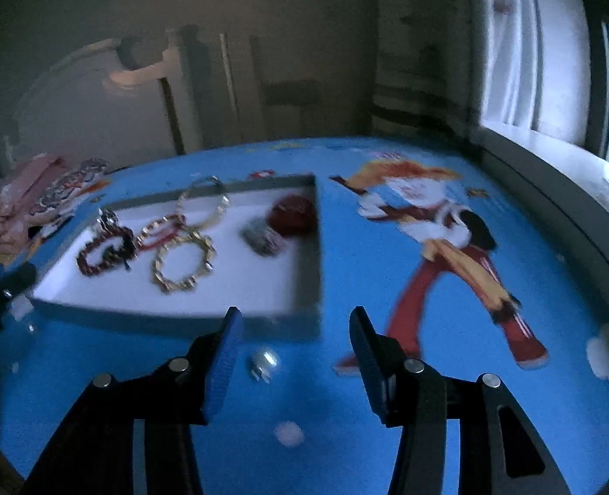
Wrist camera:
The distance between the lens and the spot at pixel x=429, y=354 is 13.9 cm.
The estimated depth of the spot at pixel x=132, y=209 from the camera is 28.8 cm.
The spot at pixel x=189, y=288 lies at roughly 19.3 cm from the camera.
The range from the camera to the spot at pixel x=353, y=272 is 20.2 cm.
